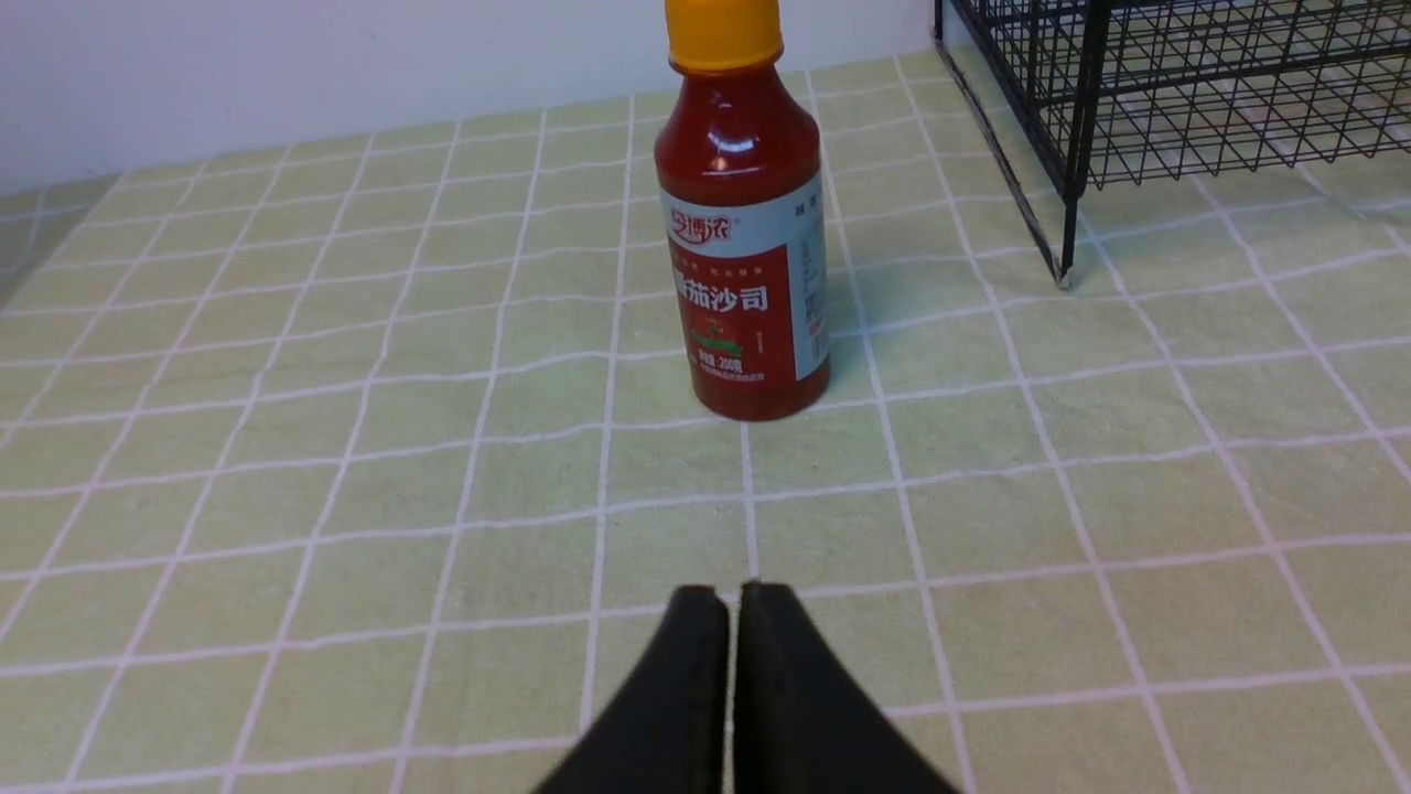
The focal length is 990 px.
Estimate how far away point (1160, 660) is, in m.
0.261
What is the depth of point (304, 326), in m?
0.428
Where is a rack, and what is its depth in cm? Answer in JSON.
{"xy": [1301, 108], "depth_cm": 45.6}
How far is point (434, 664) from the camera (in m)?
0.288
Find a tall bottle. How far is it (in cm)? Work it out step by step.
Position in the image: (736, 141)
Edge pixels: (664, 214), (823, 202)
Span in the image = √((823 - 664)² + (214 - 202)²) = 159 px
Actual span ≈ 4.9 cm
Depth = focal length × actual span / span in the image = 990 × 4.9 / 159 = 30.5 cm
